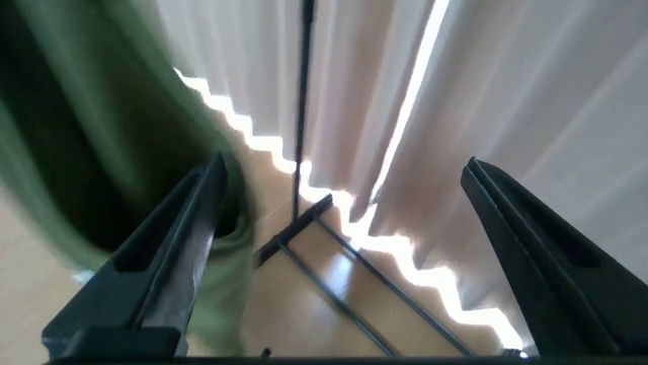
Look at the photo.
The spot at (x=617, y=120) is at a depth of 47 cm.
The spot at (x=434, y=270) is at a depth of 102 cm.
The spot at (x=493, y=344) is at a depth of 93 cm.
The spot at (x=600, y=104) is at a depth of 47 cm.
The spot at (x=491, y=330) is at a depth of 96 cm.
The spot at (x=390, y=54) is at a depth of 63 cm.
